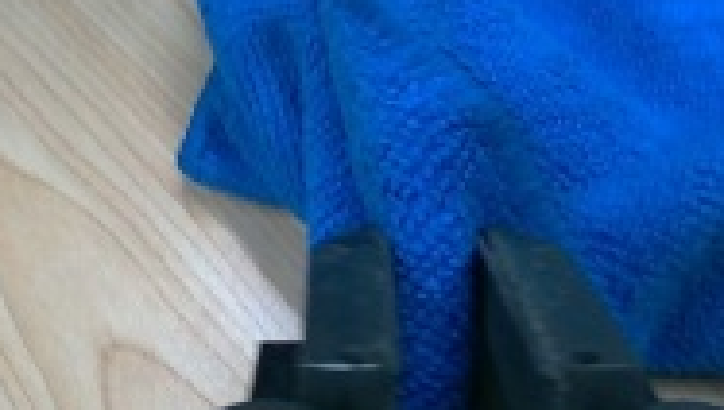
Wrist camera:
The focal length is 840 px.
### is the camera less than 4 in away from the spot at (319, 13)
no

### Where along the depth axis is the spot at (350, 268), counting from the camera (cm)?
approximately 9.4 cm

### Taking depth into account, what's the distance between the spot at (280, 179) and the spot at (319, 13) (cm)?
approximately 3.1 cm

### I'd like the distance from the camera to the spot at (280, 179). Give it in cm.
approximately 14.9 cm

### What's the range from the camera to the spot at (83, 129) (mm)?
approximately 178 mm

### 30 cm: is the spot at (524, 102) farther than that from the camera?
no

